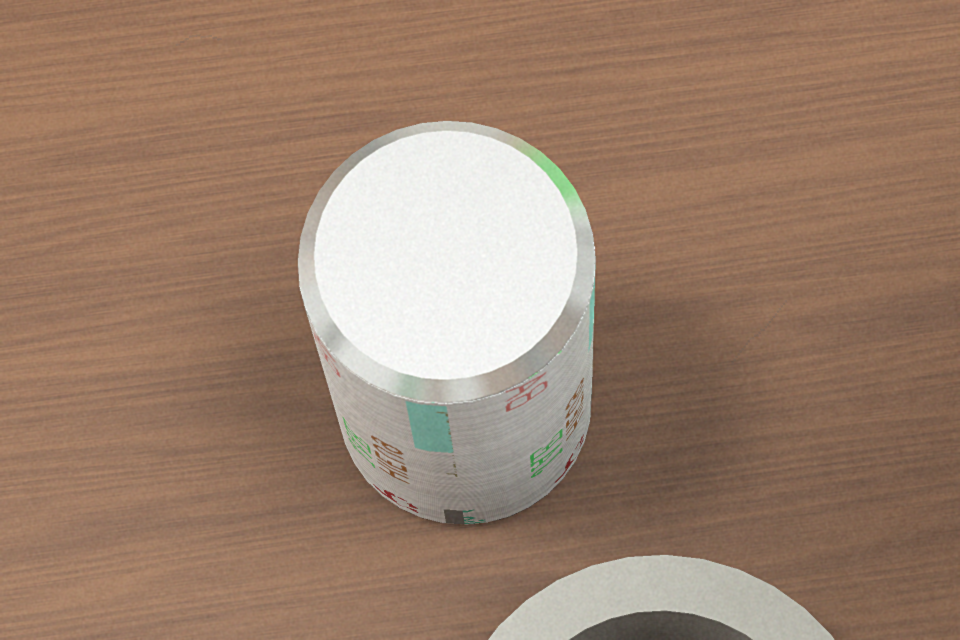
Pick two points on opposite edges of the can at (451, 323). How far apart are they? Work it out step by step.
Actual size ≈ 6.6 cm
Edges: (321, 362), (594, 281)
Size in pixels = √((594 − 321)² + (362 − 281)²) = 285 px
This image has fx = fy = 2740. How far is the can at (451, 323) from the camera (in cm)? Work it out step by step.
Distance = focal length × actual size / size in pixels = 2740 × 6.6 / 285 = 63.5 cm
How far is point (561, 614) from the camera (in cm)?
65.4
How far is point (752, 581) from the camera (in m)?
0.655
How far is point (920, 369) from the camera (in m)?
0.720
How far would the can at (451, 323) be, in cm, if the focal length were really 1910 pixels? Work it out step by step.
Distance = focal length × actual size / size in pixels = 1910 × 6.6 / 285 = 44.2 cm
